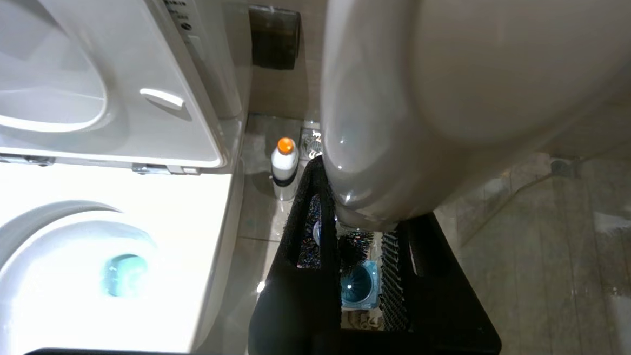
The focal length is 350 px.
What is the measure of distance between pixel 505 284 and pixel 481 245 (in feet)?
0.383

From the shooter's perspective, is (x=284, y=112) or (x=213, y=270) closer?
(x=213, y=270)

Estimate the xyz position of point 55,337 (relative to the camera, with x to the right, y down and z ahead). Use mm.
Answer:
(-437, 269, 590)

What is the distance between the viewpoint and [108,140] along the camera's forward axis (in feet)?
1.554

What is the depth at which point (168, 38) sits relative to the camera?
1.071ft

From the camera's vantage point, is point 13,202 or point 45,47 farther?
point 13,202

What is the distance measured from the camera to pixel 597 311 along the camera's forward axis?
3.057ft

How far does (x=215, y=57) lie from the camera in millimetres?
395

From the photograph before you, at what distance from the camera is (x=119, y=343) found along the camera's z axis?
1.997 feet

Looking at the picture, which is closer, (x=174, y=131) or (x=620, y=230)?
(x=174, y=131)

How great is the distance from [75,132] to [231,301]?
571mm

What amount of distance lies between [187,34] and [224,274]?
422 mm

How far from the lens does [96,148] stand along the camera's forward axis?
49.2cm

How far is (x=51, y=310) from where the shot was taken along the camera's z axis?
23.50 inches

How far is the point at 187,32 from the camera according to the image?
1.119 ft

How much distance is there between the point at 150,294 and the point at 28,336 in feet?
0.603

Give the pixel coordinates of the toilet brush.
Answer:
[354, 250]

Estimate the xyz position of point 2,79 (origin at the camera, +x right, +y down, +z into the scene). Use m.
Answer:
(-0.353, -0.110, 0.403)
